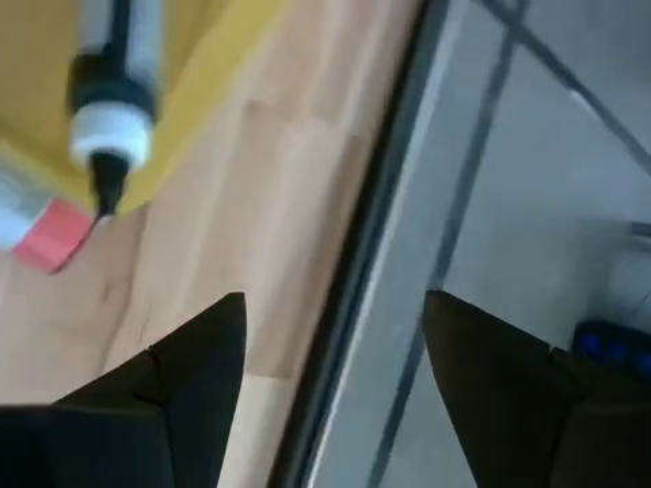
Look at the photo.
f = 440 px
camera-nearest of the surface at <585, 332> and the surface at <265, 130> = surface at <265, 130>
camera depth of the surface at <468, 354> (inches) = 3.4
camera depth of the surface at <625, 111> (inches) = 89.3
the surface at <490, 83> depth (inches) = 65.6
